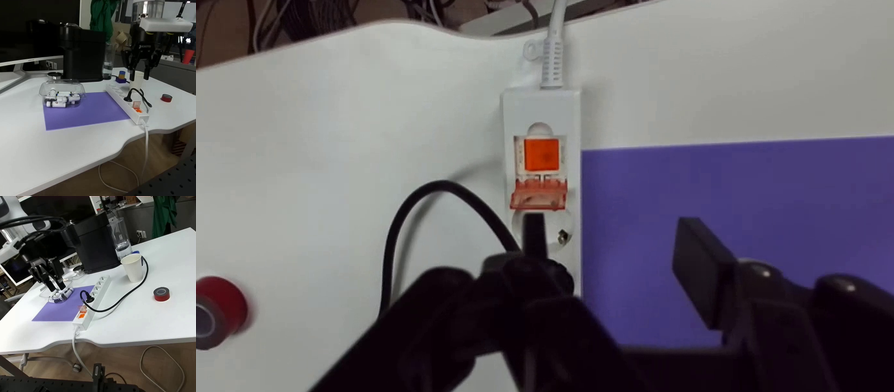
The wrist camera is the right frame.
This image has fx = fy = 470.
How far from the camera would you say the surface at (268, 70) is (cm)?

approximately 32 cm

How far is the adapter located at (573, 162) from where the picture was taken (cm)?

approximately 29 cm

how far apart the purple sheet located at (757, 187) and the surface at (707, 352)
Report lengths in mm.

approximately 257 mm

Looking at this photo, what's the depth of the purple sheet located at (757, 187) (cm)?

approximately 33 cm

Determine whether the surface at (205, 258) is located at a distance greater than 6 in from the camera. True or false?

true

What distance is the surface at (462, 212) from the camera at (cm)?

approximately 34 cm

